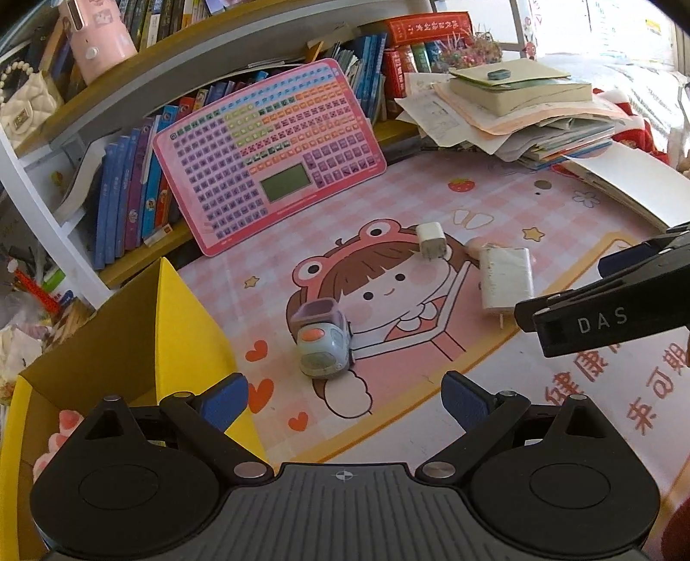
the yellow cardboard box @ (181, 328) camera depth - 20.5 cm
sensor-to-pink keyboard toy @ (268, 151) distance - 43.2 cm
3D dist the spot at pixel (249, 207) to the toy car @ (324, 341) - 29.6 cm
the spot at pixel (184, 406) observed depth - 8.5 cm
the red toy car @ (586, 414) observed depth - no red toy car visible
